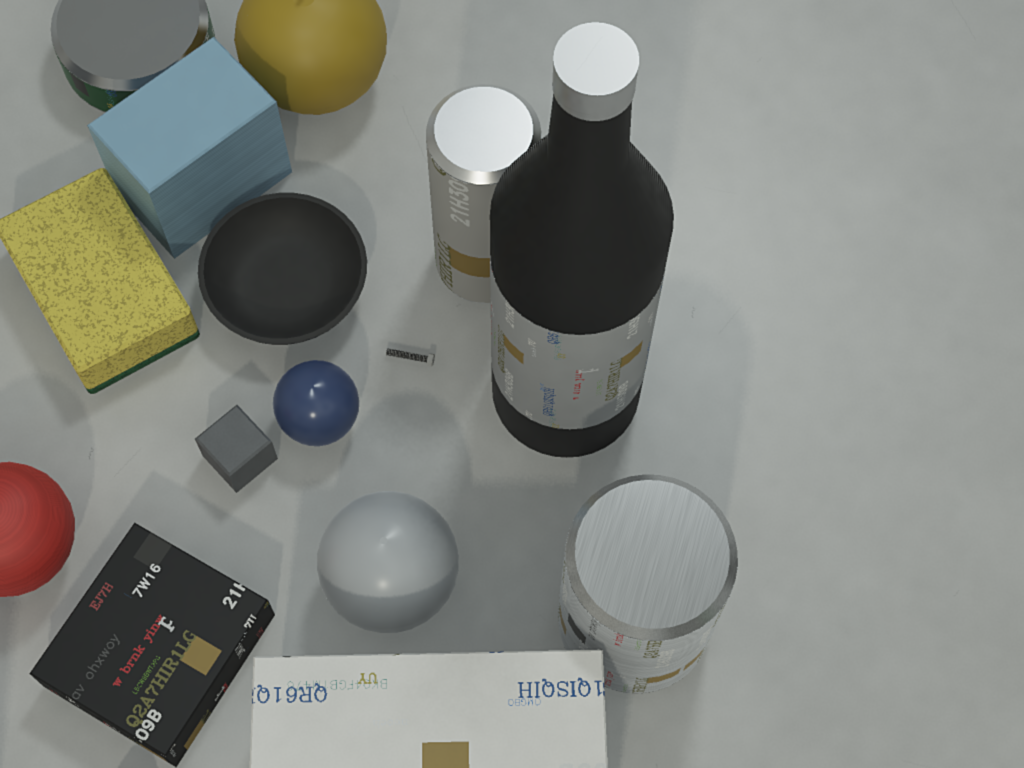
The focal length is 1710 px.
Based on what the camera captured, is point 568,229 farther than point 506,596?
No

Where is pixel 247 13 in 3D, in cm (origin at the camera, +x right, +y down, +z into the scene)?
(-13.7, -19.3, 88.8)

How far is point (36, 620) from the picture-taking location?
82.7 cm

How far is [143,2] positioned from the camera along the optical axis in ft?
3.03

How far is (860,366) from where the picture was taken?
881 mm

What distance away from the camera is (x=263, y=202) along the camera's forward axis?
0.89 m

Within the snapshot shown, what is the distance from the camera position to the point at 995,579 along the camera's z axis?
2.749 feet

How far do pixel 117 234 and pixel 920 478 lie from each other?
425 millimetres

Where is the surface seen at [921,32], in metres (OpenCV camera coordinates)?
(0.230, -0.198, 0.961)

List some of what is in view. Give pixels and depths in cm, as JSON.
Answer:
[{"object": "sponge", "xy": [98, 280], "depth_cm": 86.2}, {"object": "ball", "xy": [387, 562], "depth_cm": 77.2}]

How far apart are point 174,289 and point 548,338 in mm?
228

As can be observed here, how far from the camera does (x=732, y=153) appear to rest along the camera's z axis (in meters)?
0.93

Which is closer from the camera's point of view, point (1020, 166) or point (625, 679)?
point (625, 679)

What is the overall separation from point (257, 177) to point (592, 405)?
0.23 m

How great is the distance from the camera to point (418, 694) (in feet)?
2.40

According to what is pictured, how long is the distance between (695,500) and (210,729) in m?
0.26

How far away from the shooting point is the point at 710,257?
90.5 centimetres

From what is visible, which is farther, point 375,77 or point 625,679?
point 375,77
